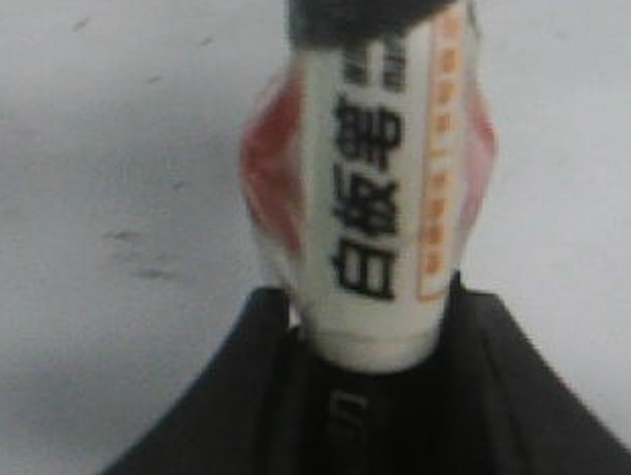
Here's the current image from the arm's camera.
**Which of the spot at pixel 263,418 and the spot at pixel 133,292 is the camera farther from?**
The spot at pixel 133,292.

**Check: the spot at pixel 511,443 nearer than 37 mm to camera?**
No.

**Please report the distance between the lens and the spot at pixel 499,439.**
85 mm.

